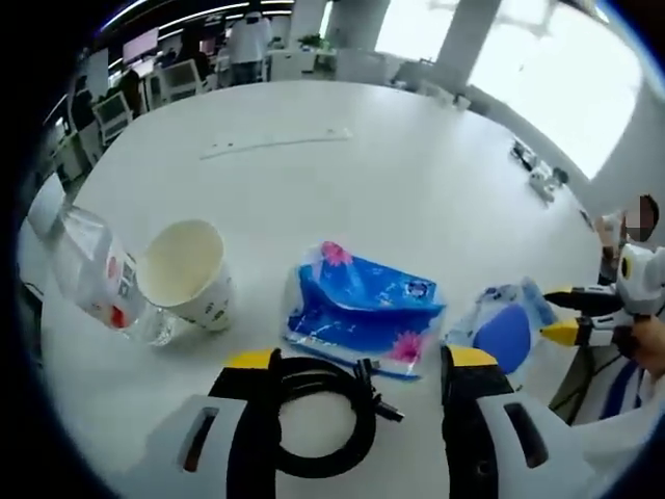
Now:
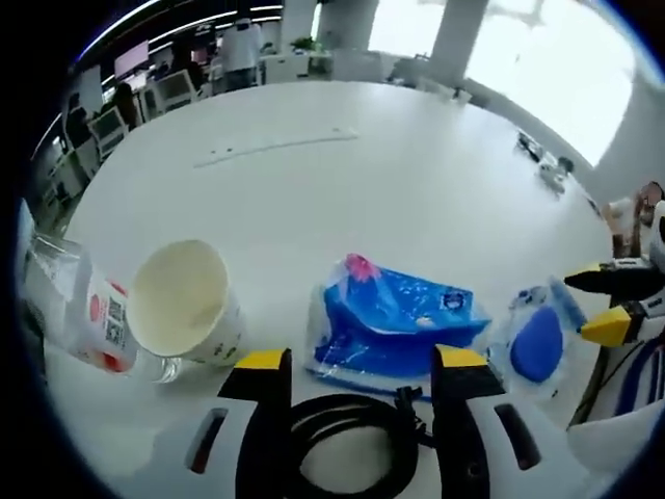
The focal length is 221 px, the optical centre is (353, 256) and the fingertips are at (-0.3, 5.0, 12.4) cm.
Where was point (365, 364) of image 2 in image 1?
[332, 336]
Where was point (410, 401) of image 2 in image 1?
[369, 373]
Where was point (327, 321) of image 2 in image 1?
[300, 296]
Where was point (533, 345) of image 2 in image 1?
[499, 338]
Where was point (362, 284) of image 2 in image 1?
[334, 268]
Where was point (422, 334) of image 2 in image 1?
[382, 312]
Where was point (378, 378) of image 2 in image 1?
[341, 349]
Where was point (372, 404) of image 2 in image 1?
[336, 373]
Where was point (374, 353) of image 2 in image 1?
[340, 327]
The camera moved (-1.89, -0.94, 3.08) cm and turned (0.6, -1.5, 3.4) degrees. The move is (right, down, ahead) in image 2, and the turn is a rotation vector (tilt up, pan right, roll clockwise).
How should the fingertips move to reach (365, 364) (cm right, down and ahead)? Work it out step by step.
In image 1: (332, 336)
Lens distortion: too large to triangulate
Depth ≈ 15.1 cm
Right of the camera ≈ 0.9 cm
Down from the camera ≈ 8.0 cm
Offset = (right, down, depth) - fingertips = (0.9, 8.0, 15.1) - (-0.3, 5.0, 12.4) = (1.2, 3.0, 2.7) cm
Between the fingers? no
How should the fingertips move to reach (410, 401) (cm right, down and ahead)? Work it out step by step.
In image 1: (369, 373)
Lens distortion: too large to triangulate
Depth ≈ 13.2 cm
Right of the camera ≈ 4.2 cm
Down from the camera ≈ 10.6 cm
Offset = (right, down, depth) - fingertips = (4.2, 10.6, 13.2) - (-0.3, 5.0, 12.4) = (4.5, 5.6, 0.8) cm
Between the fingers? no
